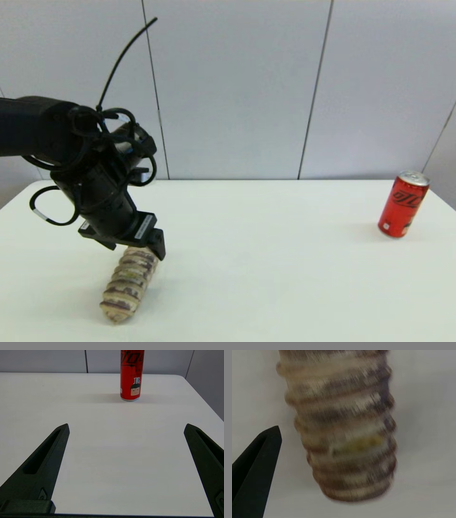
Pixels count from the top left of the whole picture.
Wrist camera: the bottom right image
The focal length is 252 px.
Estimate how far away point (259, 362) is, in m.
0.173
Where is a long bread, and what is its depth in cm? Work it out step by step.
Position in the image: (340, 406)
Opposite edges: (291, 406), (389, 389)
Span in pixels = √((389 − 291)² + (406 − 389)²) = 99 px
Real span ≈ 6.2 cm
Distance from the camera = focal length × real span / span in pixels = 252 × 6.2 / 99 = 15.8 cm
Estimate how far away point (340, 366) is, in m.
0.135
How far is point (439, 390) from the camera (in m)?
0.192
